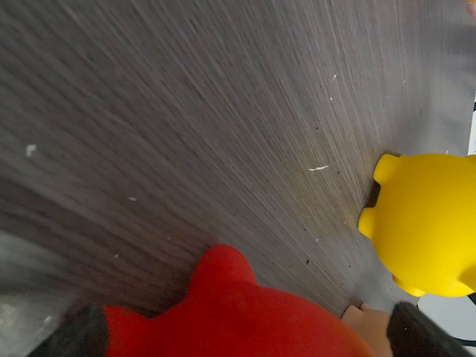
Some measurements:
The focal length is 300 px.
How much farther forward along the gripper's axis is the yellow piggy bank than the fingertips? 11.3 centimetres.
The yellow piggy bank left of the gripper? No.
